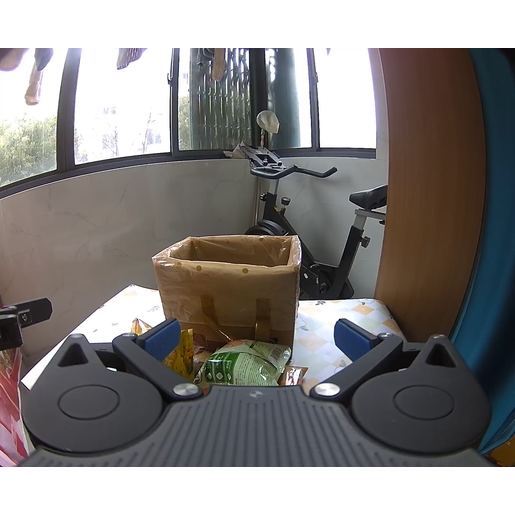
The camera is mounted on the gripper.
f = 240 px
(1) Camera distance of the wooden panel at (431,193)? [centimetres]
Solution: 51
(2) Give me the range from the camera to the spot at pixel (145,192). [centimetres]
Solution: 127
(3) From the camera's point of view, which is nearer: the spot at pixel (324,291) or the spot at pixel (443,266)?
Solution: spot at pixel (443,266)
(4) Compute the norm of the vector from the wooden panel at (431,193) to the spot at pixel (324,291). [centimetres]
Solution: 86
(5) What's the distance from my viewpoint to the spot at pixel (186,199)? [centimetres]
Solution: 146
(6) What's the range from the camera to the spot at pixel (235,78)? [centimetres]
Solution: 166
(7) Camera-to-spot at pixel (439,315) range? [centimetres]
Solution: 55
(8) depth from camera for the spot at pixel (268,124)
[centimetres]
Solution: 162
